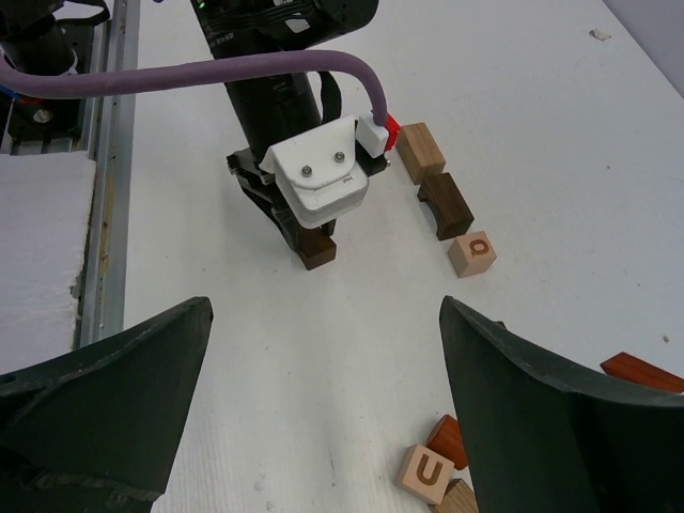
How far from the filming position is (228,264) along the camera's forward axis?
390 millimetres

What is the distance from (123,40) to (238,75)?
1.652 feet

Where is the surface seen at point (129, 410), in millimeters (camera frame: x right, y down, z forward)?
(-49, 34, 95)

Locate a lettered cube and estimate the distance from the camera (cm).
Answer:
[471,254], 38.0 cm

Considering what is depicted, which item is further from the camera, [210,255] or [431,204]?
[431,204]

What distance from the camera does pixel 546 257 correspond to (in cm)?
42.0

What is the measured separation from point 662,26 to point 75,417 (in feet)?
2.58

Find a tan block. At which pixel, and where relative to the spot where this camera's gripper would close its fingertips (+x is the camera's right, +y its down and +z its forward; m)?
[421,152], offset (0.089, -0.131, 0.285)

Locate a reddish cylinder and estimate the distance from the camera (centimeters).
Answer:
[449, 440], 30.4 centimeters

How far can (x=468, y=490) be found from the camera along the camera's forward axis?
0.987ft

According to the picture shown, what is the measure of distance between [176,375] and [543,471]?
9.6 centimetres

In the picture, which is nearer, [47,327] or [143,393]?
[143,393]

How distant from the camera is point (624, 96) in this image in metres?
0.55

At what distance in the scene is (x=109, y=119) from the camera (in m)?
0.47

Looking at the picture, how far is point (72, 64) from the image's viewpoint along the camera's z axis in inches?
18.89

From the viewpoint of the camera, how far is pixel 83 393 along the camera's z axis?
78mm

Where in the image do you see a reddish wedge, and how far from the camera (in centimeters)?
(641, 373), 34.6 centimeters

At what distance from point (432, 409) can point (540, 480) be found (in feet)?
0.91

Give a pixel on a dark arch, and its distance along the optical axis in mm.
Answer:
(445,204), 405 mm

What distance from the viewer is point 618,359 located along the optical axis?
36.8cm

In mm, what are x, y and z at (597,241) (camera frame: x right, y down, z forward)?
(267, -23, 434)

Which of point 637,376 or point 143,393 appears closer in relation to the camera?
point 143,393
